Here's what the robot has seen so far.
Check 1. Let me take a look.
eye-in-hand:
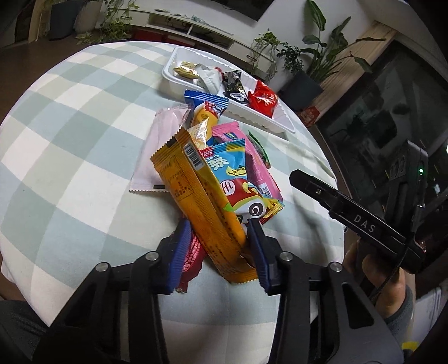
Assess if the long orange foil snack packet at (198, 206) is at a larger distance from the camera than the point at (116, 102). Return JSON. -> {"value": false}
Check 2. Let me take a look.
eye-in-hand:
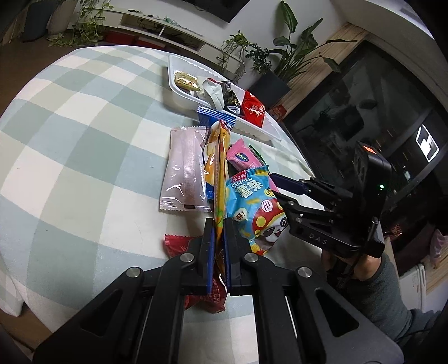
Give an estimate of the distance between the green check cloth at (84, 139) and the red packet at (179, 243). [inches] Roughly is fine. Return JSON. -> {"value_in": 5}
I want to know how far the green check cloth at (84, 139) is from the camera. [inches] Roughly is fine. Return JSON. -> {"value_in": 5}
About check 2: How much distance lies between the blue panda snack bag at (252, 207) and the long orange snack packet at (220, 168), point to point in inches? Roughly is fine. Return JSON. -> {"value_in": 2}
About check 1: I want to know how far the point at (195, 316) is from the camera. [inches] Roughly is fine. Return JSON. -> {"value_in": 4}
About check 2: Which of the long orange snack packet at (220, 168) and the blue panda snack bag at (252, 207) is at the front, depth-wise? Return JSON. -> {"value": "long orange snack packet"}
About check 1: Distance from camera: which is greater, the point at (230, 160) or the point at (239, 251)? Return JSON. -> {"value": "point at (230, 160)"}
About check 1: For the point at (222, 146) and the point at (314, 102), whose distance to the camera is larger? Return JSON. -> {"value": "point at (314, 102)"}
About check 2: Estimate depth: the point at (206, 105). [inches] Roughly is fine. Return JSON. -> {"value_in": 10}
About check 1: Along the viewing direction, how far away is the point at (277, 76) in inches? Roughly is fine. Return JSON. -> {"value_in": 73}
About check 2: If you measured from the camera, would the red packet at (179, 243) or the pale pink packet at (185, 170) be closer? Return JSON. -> {"value": "red packet"}
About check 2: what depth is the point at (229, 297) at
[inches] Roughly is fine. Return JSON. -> {"value_in": 5}
